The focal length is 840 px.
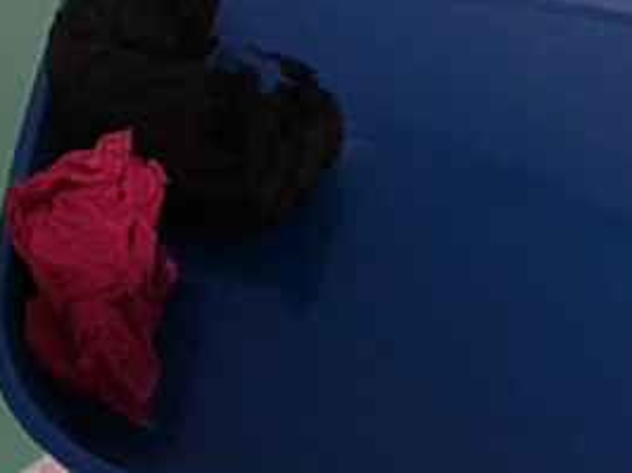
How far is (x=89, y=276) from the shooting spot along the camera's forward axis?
0.359 ft

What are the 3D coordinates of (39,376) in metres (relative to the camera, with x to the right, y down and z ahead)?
(-0.035, 0.017, 0.101)

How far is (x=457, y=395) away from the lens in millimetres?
116

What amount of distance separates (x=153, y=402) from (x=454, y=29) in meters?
0.082

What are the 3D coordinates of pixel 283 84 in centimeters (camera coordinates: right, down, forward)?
(-0.6, -2.5, 13.7)

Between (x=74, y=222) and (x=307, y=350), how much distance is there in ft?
0.124

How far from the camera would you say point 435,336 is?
0.396ft

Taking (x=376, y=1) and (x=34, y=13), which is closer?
(x=376, y=1)

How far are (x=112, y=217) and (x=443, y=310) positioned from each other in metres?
0.049

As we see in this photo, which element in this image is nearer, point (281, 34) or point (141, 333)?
point (141, 333)

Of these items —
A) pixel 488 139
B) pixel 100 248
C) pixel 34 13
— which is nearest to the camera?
pixel 100 248

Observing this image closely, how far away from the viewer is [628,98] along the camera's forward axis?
0.137m

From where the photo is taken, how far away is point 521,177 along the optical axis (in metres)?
0.132

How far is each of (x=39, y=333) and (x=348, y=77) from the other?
68mm

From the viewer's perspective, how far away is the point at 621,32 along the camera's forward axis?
143 mm

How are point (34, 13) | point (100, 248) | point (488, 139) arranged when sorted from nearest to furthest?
point (100, 248), point (488, 139), point (34, 13)

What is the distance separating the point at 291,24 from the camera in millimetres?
146

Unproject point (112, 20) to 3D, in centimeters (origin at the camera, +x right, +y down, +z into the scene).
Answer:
(-3.3, -3.5, 13.2)

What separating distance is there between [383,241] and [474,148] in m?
0.022

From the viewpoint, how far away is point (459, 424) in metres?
0.113

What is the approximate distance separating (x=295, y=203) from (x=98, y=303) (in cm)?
3.6

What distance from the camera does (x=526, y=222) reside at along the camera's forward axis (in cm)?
12.8
